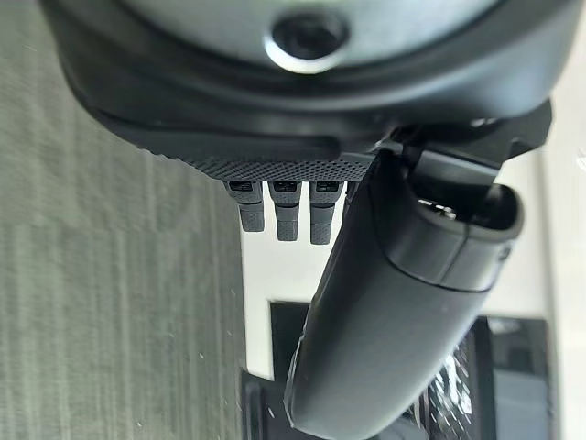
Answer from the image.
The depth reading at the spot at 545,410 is 40.5 cm.
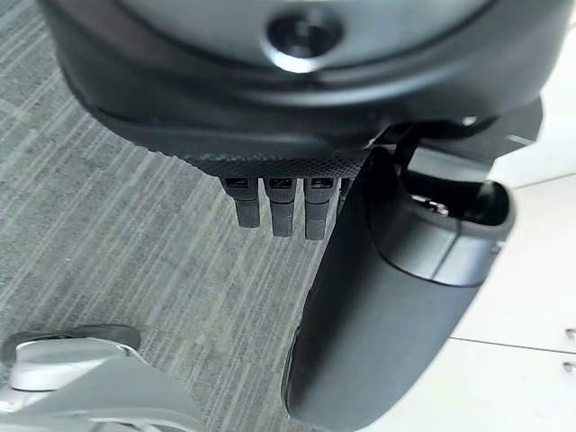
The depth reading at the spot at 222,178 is 11.0 cm.
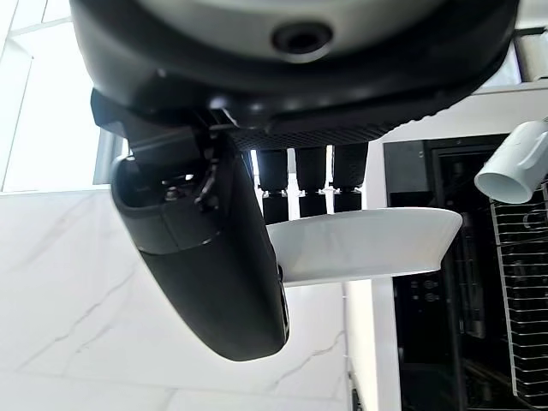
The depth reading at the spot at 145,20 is 3.9 cm.
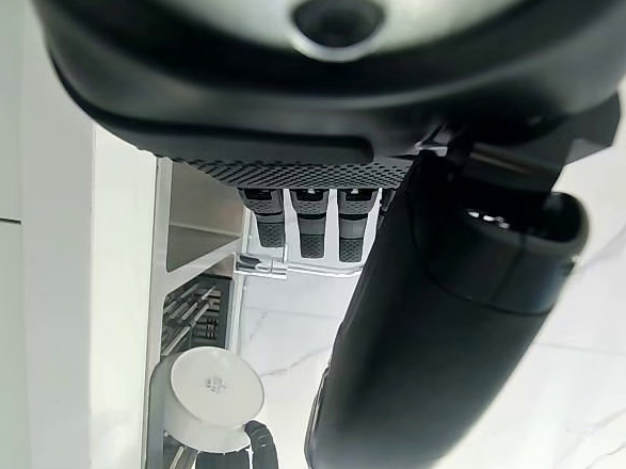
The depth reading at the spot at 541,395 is 80.4 cm.
